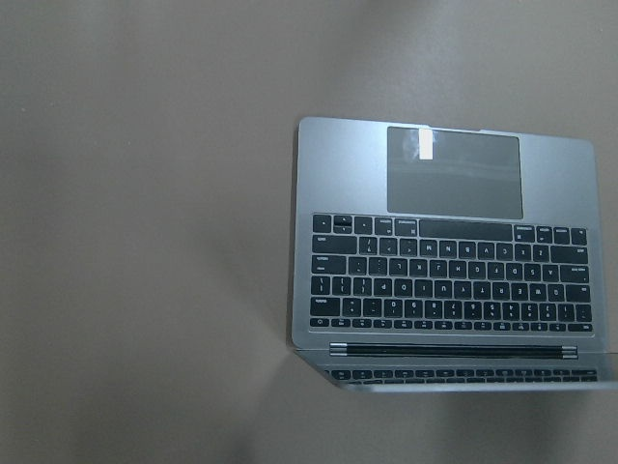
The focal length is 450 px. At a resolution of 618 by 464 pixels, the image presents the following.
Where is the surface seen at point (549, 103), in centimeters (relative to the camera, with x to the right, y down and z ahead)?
(25.2, -13.7, 47.0)

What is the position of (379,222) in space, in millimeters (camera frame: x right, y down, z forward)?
(65, -11, 413)

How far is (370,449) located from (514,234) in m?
0.239

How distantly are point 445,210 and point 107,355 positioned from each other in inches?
12.78

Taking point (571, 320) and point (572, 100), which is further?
point (572, 100)

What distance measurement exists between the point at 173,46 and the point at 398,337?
339 millimetres

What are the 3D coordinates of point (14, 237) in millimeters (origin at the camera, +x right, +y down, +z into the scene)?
(-247, 2, 376)

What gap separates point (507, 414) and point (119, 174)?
0.413 m

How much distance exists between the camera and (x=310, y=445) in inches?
15.18

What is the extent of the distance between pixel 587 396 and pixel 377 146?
313 mm

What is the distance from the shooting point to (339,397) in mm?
395

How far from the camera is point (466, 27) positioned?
0.469m

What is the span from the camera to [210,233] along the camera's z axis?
0.400m

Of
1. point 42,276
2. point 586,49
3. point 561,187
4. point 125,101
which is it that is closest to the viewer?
point 42,276

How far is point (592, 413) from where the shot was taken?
16.76 inches

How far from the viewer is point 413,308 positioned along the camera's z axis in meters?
0.406

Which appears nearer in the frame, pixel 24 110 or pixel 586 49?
pixel 24 110

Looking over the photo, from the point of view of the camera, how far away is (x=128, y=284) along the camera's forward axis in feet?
1.258

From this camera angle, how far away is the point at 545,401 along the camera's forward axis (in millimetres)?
421

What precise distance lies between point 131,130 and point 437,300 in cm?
31.7

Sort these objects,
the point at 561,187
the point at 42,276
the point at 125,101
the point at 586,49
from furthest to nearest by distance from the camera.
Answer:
the point at 586,49 > the point at 561,187 > the point at 125,101 > the point at 42,276

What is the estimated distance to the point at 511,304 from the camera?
1.376ft

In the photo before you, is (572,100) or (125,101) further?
(572,100)
